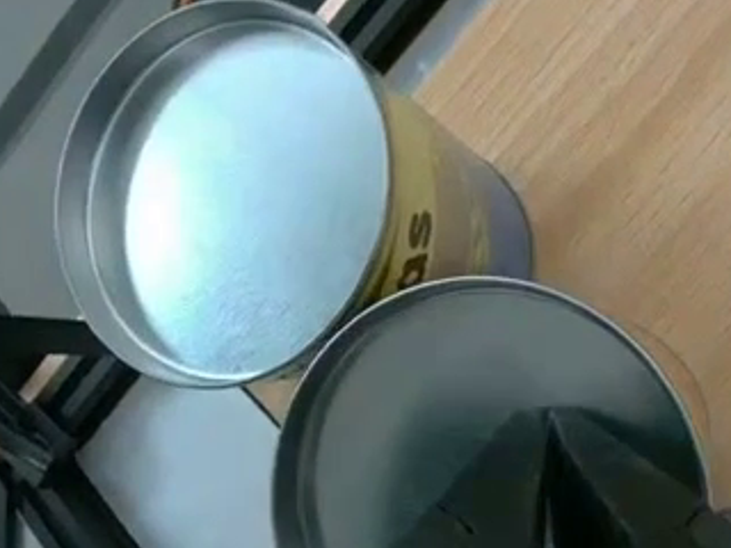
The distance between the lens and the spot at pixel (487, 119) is 0.215 m.
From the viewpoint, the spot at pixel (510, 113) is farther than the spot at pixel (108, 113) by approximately 0.066 m.
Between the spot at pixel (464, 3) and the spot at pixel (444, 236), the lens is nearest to the spot at pixel (444, 236).
